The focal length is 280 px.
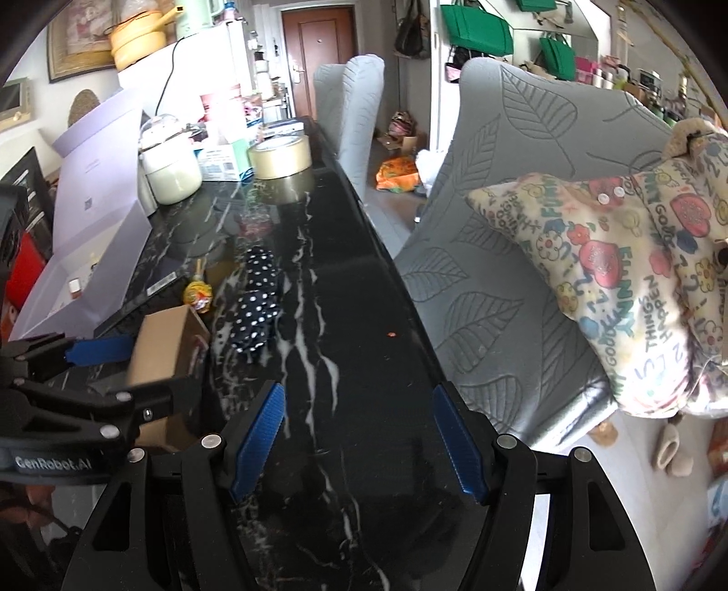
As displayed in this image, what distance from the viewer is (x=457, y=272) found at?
36.1 centimetres

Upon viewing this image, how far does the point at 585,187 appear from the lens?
0.503 feet

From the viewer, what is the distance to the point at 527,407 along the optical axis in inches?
9.72

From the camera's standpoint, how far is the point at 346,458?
5.42 inches

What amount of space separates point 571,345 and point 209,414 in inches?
12.11

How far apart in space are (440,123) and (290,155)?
1.675m

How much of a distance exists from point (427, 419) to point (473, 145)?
14.01 inches

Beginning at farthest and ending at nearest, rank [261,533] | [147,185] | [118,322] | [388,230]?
[388,230] > [147,185] > [118,322] > [261,533]

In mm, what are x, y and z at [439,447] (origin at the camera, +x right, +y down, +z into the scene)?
(45, 76, 138)

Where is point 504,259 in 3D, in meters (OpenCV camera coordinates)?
(0.170, -0.059, 0.291)

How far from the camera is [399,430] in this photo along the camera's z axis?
0.147 meters

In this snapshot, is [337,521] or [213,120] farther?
[213,120]

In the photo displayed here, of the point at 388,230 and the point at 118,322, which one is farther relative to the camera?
the point at 388,230

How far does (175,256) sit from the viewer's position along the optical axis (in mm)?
280

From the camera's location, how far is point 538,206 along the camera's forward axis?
17.4cm

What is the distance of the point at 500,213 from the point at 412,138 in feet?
6.832

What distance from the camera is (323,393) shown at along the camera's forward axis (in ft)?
0.540
